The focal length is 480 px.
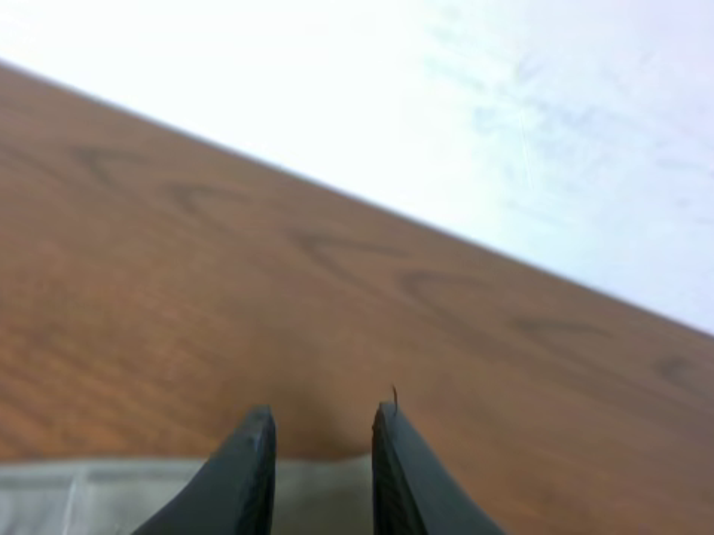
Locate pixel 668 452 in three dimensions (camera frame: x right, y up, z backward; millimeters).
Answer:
(218, -130, -352)

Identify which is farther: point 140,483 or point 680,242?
point 680,242

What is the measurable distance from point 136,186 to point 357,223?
0.19 metres

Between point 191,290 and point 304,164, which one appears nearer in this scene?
point 191,290

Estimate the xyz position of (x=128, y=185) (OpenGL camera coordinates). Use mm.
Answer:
(-183, 66, -373)

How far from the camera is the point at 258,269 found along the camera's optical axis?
350 millimetres

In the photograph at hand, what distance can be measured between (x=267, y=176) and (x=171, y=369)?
0.790ft

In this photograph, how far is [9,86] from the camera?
424 mm

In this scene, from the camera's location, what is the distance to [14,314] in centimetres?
25.2

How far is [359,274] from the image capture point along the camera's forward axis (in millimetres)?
386

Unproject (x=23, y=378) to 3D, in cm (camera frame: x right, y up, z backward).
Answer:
(-16.7, -5.5, -22.8)

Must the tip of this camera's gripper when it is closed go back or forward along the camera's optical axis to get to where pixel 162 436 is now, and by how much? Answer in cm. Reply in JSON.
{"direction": "forward", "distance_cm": 13.8}

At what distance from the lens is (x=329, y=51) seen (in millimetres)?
403

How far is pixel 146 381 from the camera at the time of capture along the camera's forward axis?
251mm

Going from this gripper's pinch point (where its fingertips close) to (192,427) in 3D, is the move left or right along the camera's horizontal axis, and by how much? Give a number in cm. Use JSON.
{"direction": "left", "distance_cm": 7.7}

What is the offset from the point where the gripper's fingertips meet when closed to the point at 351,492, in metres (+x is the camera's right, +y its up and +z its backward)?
(0.004, -0.080, -0.150)

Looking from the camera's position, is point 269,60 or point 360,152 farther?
point 360,152

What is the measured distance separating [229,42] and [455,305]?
29.6 centimetres

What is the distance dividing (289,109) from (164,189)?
0.442 feet

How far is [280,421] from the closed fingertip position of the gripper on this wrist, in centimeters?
17.8

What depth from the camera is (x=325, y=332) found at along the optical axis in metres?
0.33

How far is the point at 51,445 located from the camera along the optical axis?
0.21 metres

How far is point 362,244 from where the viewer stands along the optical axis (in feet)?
1.38

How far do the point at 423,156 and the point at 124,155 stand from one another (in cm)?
26.3

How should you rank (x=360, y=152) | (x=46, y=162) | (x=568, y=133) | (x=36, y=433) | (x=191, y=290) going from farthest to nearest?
(x=360, y=152) > (x=568, y=133) > (x=46, y=162) > (x=191, y=290) > (x=36, y=433)

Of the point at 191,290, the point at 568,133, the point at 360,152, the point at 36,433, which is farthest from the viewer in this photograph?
the point at 360,152

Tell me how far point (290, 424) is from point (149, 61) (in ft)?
1.17
